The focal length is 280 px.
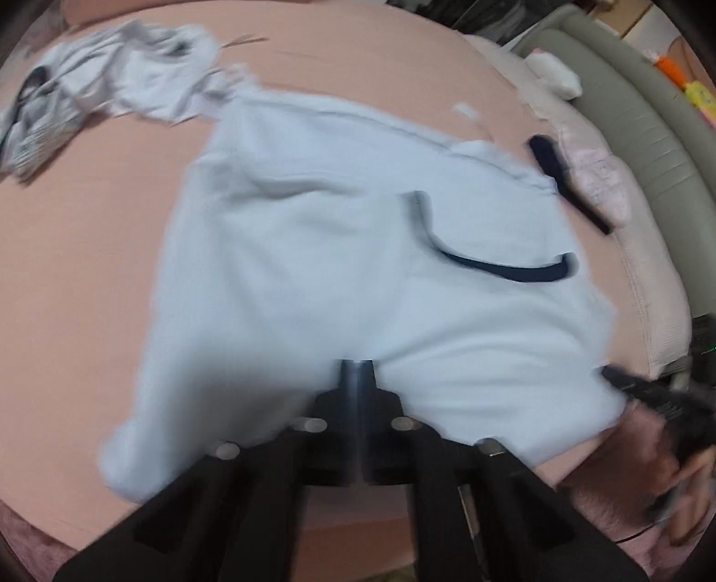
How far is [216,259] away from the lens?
0.131 meters

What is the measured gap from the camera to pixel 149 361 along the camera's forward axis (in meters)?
0.105

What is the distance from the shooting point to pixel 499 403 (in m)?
0.145

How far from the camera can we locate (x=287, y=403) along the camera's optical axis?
0.391 feet

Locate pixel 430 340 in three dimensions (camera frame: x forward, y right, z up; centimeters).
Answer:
(14.9, 4.0, -2.7)

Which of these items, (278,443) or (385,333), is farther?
(385,333)

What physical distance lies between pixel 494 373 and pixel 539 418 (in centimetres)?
5.4

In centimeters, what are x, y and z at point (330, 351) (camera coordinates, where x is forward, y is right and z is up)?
(13.3, -1.3, -2.9)

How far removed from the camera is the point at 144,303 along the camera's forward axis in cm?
11.4

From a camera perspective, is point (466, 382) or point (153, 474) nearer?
point (153, 474)

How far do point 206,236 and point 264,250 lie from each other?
0.113ft

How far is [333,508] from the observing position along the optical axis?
11.0cm

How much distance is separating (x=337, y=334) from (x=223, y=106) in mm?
202

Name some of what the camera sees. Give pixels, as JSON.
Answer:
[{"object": "bed", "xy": [74, 268]}, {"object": "grey sofa", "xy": [640, 131]}]

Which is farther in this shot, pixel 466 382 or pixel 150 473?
pixel 466 382

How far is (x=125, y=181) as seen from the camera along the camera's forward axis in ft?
0.422

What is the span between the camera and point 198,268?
127 mm

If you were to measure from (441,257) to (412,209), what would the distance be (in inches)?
1.53
